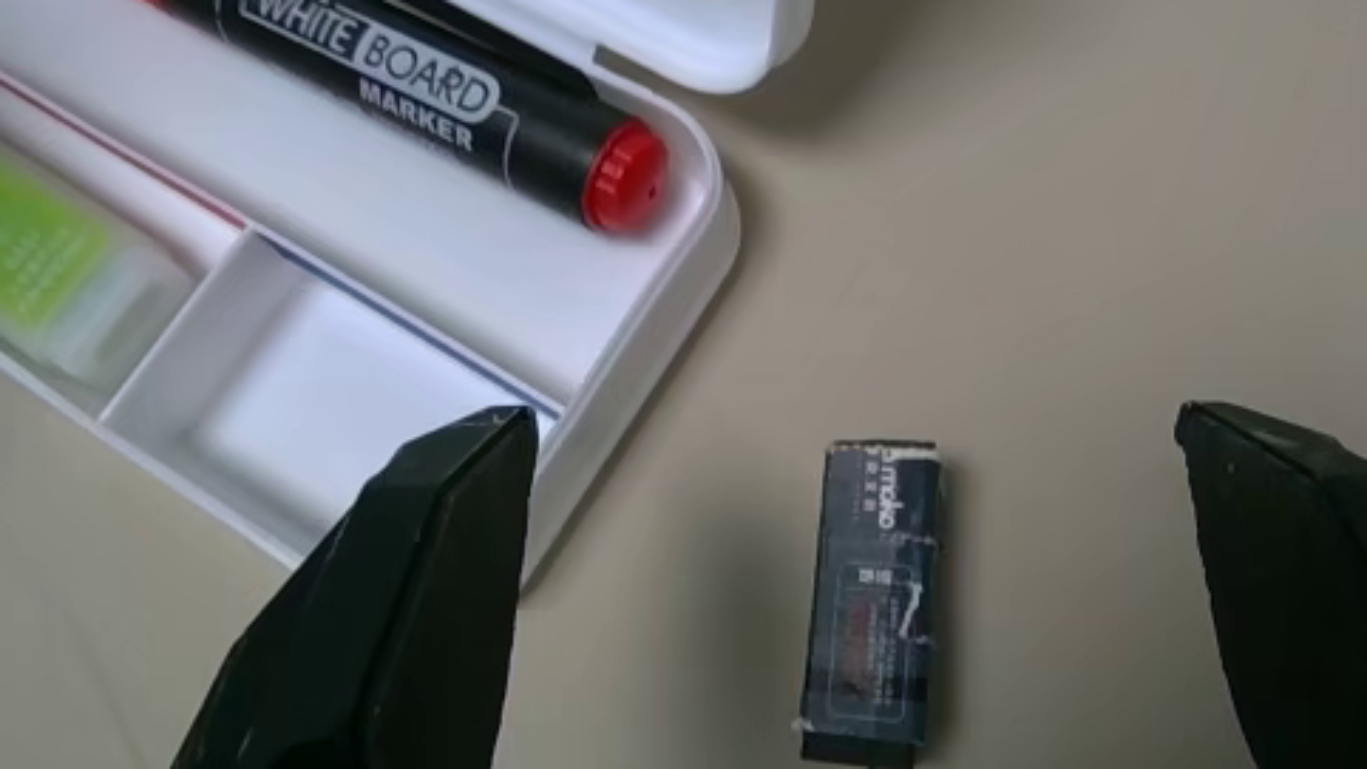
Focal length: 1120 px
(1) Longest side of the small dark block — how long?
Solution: 4.1 cm.
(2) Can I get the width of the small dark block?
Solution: 1.6 cm.
